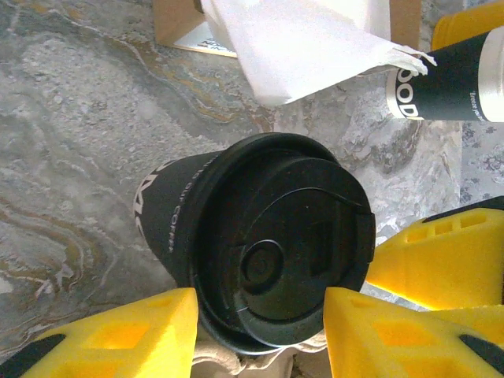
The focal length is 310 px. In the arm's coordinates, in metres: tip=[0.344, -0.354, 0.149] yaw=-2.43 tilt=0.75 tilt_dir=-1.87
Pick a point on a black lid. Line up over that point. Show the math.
Black lid: at (276, 252)
Going straight down, the gripper lands at: (244, 296)
Error right in the image ≈ 0.017 m
Error up in the image ≈ 0.010 m
Image right, in the arm's axes = (cos(yaw), sin(yaw)) = (cos(-2.43), sin(-2.43)) = (-0.757, -0.653)
Image up, in the arm's axes = (-sin(yaw), cos(yaw)) = (0.653, -0.757)
Move = error right * image right + error up * image up = 0.017 * (-0.757, -0.653) + 0.010 * (0.653, -0.757) = (-0.006, -0.019) m
Goal = tip + move = (0.344, -0.354) + (-0.006, -0.019) = (0.338, -0.373) m
Distance to move = sqrt((-0.006)^2 + (-0.019)^2) = 0.01992 m
Lined up before the move (within 0.02 m)? 0.01992 < 0.02, so yes
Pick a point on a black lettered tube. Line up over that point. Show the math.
Black lettered tube: at (429, 83)
Going straight down, the gripper lands at: (244, 296)
Error right in the image ≈ 0.267 m
Error up in the image ≈ 0.121 m
Image right, in the arm's axes = (cos(yaw), sin(yaw)) = (cos(-2.43), sin(-2.43)) = (-0.757, -0.653)
Image up, in the arm's axes = (-sin(yaw), cos(yaw)) = (0.653, -0.757)
Move = error right * image right + error up * image up = 0.267 * (-0.757, -0.653) + 0.121 * (0.653, -0.757) = (-0.123, -0.266) m
Goal = tip + move = (0.344, -0.354) + (-0.123, -0.266) = (0.221, -0.620) m
Distance to move = sqrt((-0.123)^2 + (-0.266)^2) = 0.293 m
Lined up before the move (within 0.02 m)? 0.293 >= 0.02, so no
